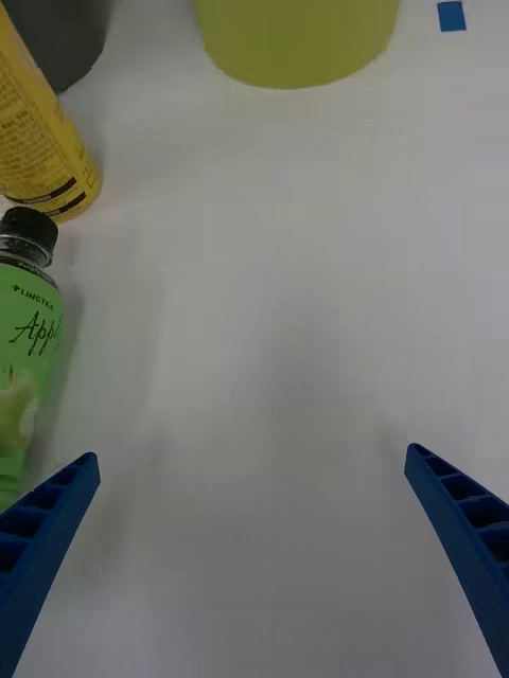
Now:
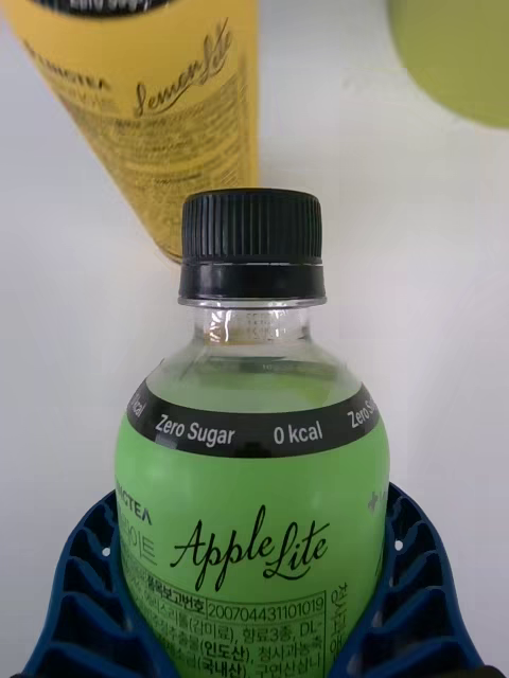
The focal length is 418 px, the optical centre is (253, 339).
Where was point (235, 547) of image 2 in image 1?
out of view
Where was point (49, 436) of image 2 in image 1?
out of view
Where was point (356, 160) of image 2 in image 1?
[176, 139]
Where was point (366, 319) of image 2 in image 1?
[183, 242]
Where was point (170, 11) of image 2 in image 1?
out of view
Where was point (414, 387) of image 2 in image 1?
[226, 286]
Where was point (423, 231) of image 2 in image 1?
[230, 174]
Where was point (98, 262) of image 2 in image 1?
out of view
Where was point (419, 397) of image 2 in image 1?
[231, 293]
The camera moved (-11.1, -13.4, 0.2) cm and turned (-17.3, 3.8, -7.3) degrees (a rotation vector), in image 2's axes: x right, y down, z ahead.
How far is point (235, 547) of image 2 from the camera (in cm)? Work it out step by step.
Same point in image 1: out of view, so can't triangulate
Estimated depth ≈ 7.9 cm
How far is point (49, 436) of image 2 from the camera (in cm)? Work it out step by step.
Same point in image 1: out of view, so can't triangulate
Estimated depth ≈ 22.7 cm
